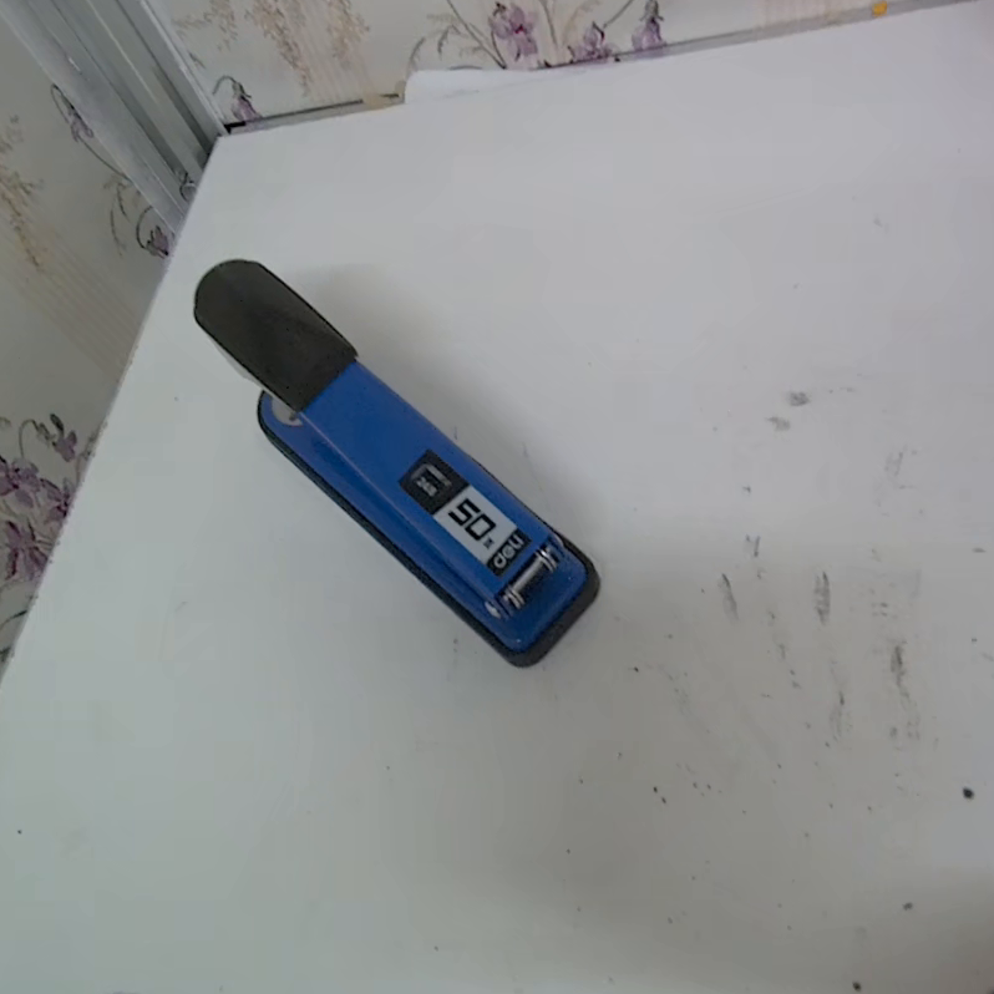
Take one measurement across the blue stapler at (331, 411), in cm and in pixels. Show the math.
Physical size ≈ 15.4 cm
Endpoints: (197, 288), (569, 629)
Size in the image = sqrt((569 - 197)^2 + (629 - 288)^2) = 505 px
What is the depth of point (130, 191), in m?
0.444
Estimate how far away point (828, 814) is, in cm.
20.5
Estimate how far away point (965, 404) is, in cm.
24.5
